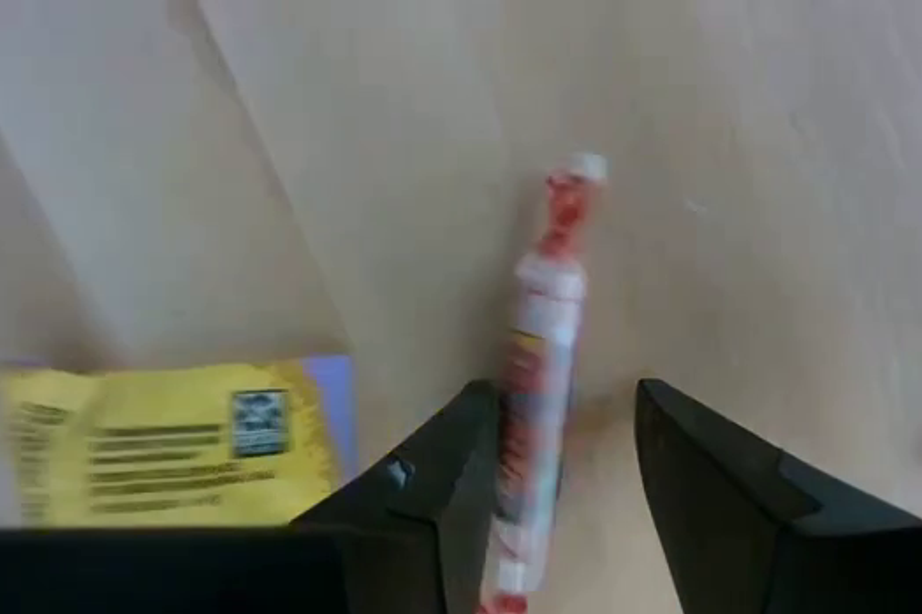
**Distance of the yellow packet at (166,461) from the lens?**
3.9 inches

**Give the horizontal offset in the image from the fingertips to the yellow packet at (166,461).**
left by 2.9 inches

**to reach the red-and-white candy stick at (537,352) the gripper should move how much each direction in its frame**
left by 0.3 inches, up by 0.5 inches and back by 0.1 inches

